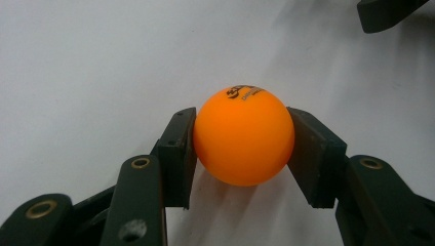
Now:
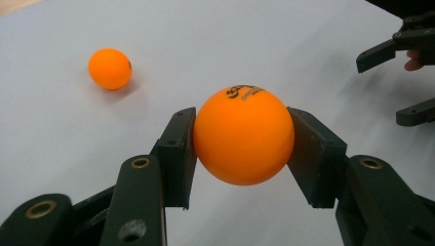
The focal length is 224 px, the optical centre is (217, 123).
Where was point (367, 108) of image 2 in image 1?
[320, 35]
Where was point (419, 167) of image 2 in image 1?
[418, 102]
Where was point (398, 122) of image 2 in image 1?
[369, 28]
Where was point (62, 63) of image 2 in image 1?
out of view
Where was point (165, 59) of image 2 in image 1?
out of view
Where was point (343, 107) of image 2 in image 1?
[283, 43]
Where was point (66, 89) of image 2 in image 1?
out of view
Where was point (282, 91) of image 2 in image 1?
[183, 43]
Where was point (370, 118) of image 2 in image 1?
[328, 49]
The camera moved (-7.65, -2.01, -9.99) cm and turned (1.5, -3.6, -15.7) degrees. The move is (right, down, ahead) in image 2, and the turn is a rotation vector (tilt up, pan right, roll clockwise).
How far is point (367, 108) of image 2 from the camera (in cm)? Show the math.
In image 1: (320, 35)
Lens distortion: small
Corrected for the turn = (320, 35) rotated by (-1.5, 3.6, 15.7) degrees = (356, 72)
Parallax in y = 72 − 108 = -36 px
Pixels from centre = 72 − 123 = -51 px
Depth = (focal length × move down − pixels from centre × move ahead) / parallax = (224 × (-2.01) − (-51) × (-9.99)) / (-36) = (-450.24 − 509.49) / (-36) = -959.73 / (-36) = 26.7 cm
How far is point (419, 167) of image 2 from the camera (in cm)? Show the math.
In image 1: (418, 102)
Lens distortion: small
Corrected for the turn = (418, 102) rotated by (-1.5, 3.6, 15.7) degrees = (442, 167)
Parallax in x = 442 − 419 = 23 px
Pixels from centre = 442 − 217 = 225 px
Depth = (focal length × move right − pixels from centre × move ahead) / parallax = (224 × (-7.65) − 225 × (-9.99)) / 23 = (-1713.6 − (-2247.75)) / 23 = 534.15 / 23 = 23.2 cm
